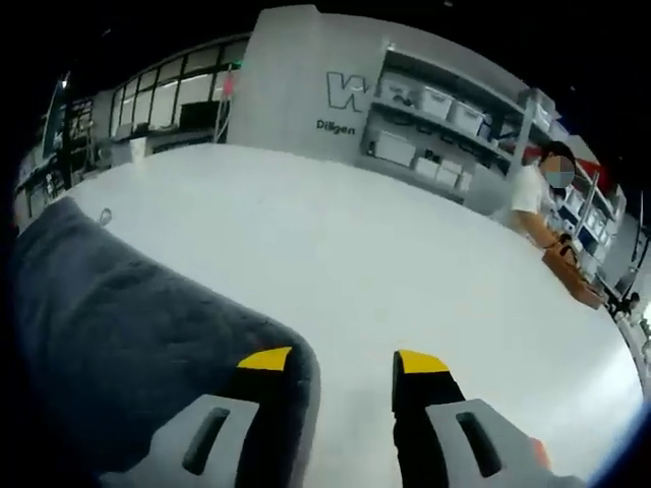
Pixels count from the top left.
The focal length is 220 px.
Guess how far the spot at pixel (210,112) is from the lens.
Approximately 2.04m.
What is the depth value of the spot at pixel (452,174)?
Approximately 1.89m.
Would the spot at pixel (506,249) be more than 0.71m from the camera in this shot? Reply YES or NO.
NO.
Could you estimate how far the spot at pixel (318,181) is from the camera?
Approximately 0.51m.
